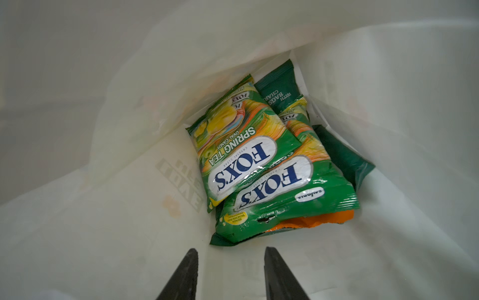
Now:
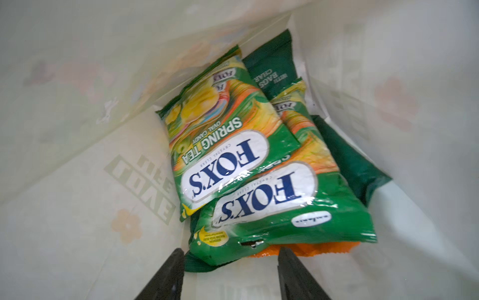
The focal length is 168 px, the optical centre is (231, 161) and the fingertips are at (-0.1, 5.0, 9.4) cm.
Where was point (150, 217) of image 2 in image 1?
[186, 204]
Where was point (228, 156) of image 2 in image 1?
[245, 156]
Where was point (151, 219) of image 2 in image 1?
[186, 206]
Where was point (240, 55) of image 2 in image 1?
[252, 81]
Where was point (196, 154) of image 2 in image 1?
[220, 157]
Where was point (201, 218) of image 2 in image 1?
[225, 207]
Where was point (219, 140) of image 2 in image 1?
[238, 145]
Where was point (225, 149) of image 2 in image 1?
[243, 151]
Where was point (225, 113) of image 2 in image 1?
[242, 124]
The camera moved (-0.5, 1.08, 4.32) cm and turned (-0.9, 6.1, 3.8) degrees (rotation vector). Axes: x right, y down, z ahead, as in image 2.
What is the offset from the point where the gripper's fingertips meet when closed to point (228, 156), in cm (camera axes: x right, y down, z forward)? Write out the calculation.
Match in image 1: (245, 156)
Lens distortion: small
Corrected for the turn = (245, 156) rotated by (0.9, -6.1, -3.8) degrees = (227, 153)
Shift in y = 153 - 156 = -3 px, too small to triangulate
Depth ≈ 15.6 cm
Right of the camera = (x - centre x) * depth / focal length = (228 - 231) * 15.6 / 168 = -0.3 cm
Down from the camera = (y - centre y) * depth / focal length = (156 - 161) * 15.6 / 168 = -0.5 cm
From the fingertips = (right, down, depth) - fingertips = (-0.3, -0.5, 15.6) - (-0.1, 5.0, 9.4) = (-0.2, -5.5, 6.2) cm
Would closing now pinch that exact spot? no
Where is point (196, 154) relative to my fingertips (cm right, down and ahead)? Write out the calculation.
Match in image 1: (220, 157)
Lens distortion: small
Corrected for the turn = (220, 157) rotated by (0.9, -6.1, -3.8) degrees = (202, 156)
Shift in x = 202 - 196 = 6 px, too small to triangulate
Depth ≈ 17.4 cm
Right of the camera = (x - centre x) * depth / focal length = (196 - 231) * 17.4 / 168 = -3.6 cm
Down from the camera = (y - centre y) * depth / focal length = (154 - 161) * 17.4 / 168 = -0.7 cm
From the fingertips = (right, down, depth) - fingertips = (-3.6, -0.7, 17.4) - (-0.1, 5.0, 9.4) = (-3.5, -5.7, 8.0) cm
Would closing now pinch that exact spot? no
